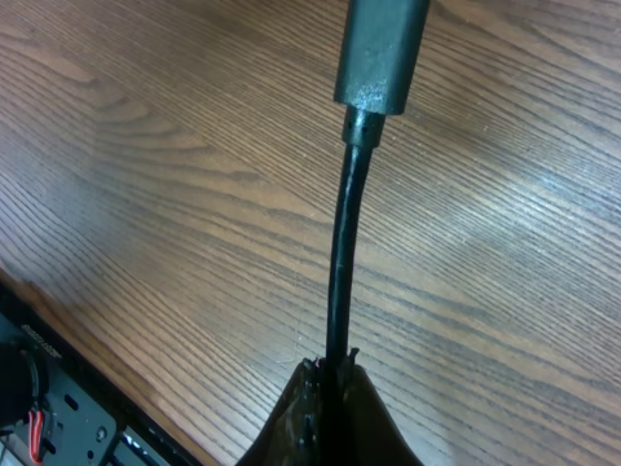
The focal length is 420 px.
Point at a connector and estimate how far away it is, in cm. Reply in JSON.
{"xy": [384, 53], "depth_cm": 7.1}
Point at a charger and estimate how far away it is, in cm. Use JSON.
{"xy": [343, 234], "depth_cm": 8.4}
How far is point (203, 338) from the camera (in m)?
0.31
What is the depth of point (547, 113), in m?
0.25
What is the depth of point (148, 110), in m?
0.34
